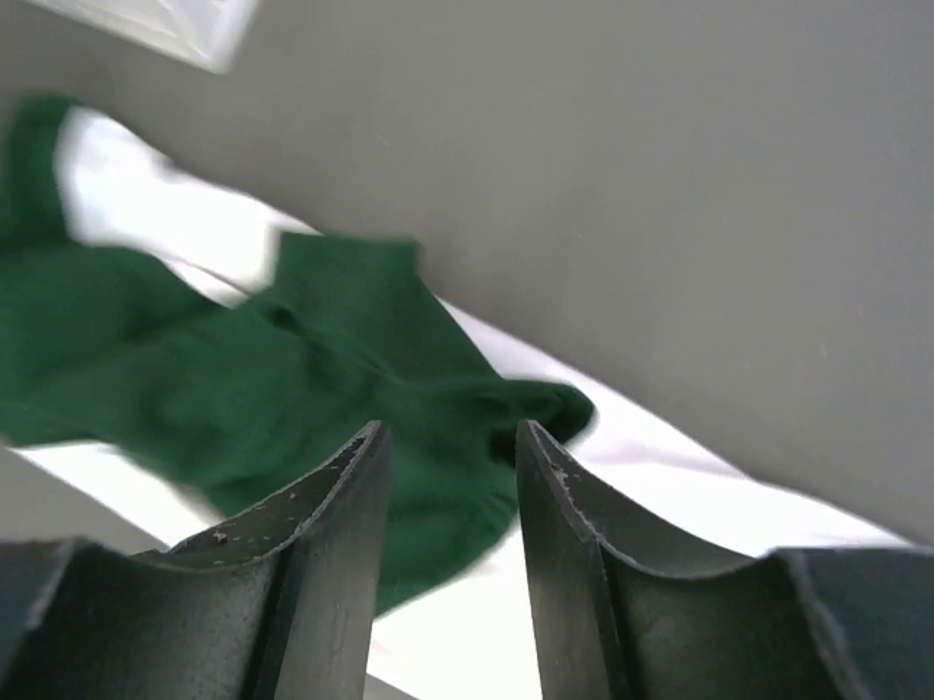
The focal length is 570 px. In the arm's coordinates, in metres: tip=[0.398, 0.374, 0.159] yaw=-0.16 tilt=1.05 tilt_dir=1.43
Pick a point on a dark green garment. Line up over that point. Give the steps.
Dark green garment: pixel (228, 401)
Spot straight below the gripper: (463, 441)
Error right in the image ≈ -0.096 m
Error up in the image ≈ 0.016 m
Image right, in the arm's axes = (cos(yaw), sin(yaw)) = (cos(-0.16), sin(-0.16)) = (0.987, -0.159)
Image up, in the arm's axes = (-sin(yaw), cos(yaw)) = (0.159, 0.987)
Move = error right · image right + error up · image up = -0.096 · (0.987, -0.159) + 0.016 · (0.159, 0.987) = (-0.092, 0.031) m
New position = tip + move = (0.398, 0.374) + (-0.092, 0.031) = (0.306, 0.405) m
Length of the move = √((-0.092)² + 0.031²) = 0.097 m
Lined up already (within 0.02 m)? 0.097 ≥ 0.02, so no
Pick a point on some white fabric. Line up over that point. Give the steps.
White fabric: pixel (458, 642)
Spot straight below the gripper: (463, 441)
Error right in the image ≈ -0.004 m
Error up in the image ≈ -0.089 m
Image right, in the arm's axes = (cos(yaw), sin(yaw)) = (cos(-0.16), sin(-0.16)) = (0.987, -0.159)
Image up, in the arm's axes = (-sin(yaw), cos(yaw)) = (0.159, 0.987)
Move = error right · image right + error up · image up = -0.004 · (0.987, -0.159) + (-0.089) · (0.159, 0.987) = (-0.018, -0.087) m
New position = tip + move = (0.398, 0.374) + (-0.018, -0.087) = (0.380, 0.287) m
Length of the move = √((-0.018)² + (-0.087)²) = 0.089 m
Lined up already (within 0.02 m)? 0.089 ≥ 0.02, so no
